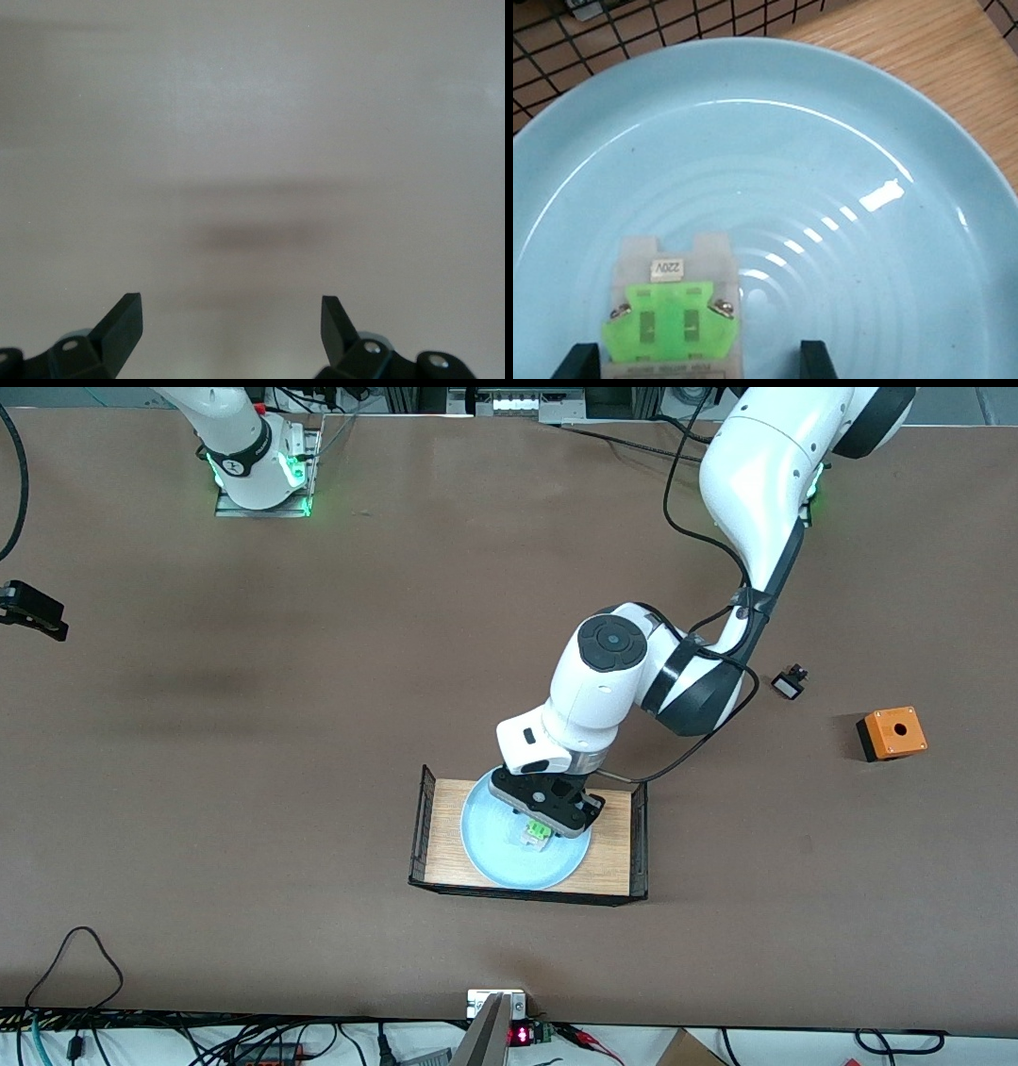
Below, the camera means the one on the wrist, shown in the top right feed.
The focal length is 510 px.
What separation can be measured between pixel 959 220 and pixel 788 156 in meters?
0.061

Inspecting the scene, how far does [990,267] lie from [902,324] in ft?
0.114

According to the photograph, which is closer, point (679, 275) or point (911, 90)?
point (679, 275)

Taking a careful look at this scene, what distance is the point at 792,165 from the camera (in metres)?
0.179

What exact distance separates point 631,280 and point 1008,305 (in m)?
0.118

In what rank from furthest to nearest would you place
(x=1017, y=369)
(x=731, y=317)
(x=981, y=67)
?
(x=981, y=67) → (x=1017, y=369) → (x=731, y=317)

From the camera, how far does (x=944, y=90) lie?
0.196 meters

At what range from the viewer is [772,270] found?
17.1cm

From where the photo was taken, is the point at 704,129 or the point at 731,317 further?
the point at 704,129

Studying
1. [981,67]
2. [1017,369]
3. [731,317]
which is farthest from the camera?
[981,67]

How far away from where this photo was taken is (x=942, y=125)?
17.5 cm

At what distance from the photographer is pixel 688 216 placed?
17.4cm

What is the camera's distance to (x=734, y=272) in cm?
15.1

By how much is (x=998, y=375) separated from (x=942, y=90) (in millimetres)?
100

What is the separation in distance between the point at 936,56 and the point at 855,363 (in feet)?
0.387

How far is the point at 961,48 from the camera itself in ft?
0.659

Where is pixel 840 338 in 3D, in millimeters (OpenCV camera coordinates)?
(24, 48, 168)

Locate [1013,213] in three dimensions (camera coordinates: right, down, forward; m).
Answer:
(0.079, 0.007, 0.169)

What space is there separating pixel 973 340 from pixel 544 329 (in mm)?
138

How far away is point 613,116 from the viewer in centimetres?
17.2

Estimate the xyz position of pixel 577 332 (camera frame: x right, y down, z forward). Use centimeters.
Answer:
(-6.1, 4.6, 16.3)

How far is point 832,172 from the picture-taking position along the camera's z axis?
17.9 cm

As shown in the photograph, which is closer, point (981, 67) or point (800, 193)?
point (800, 193)
